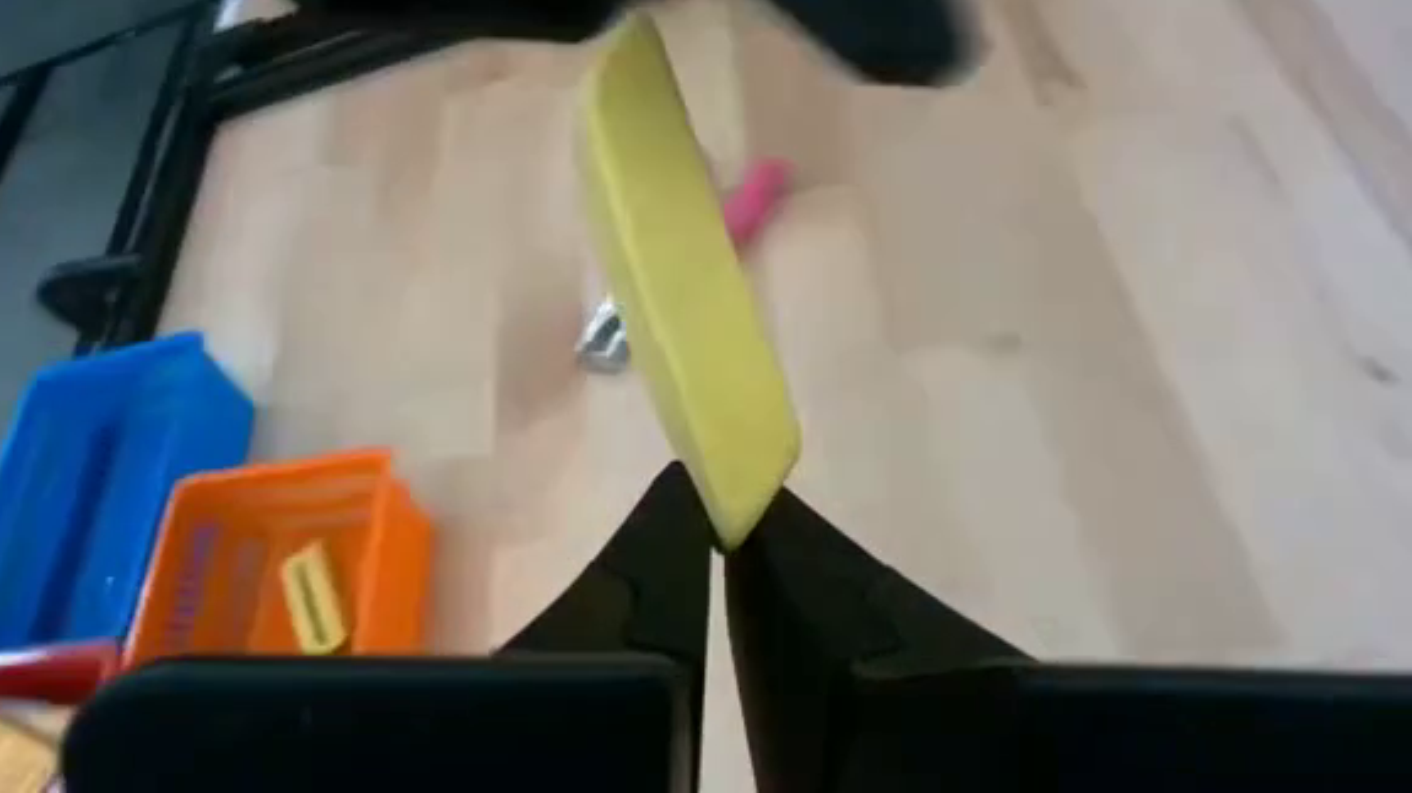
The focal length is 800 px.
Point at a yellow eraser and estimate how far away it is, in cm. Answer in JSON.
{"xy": [706, 359], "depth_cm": 8.6}
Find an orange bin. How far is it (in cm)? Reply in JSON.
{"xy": [251, 511], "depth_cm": 36.9}
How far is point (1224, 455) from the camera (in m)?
0.283
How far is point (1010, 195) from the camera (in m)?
0.361
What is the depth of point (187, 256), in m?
0.533
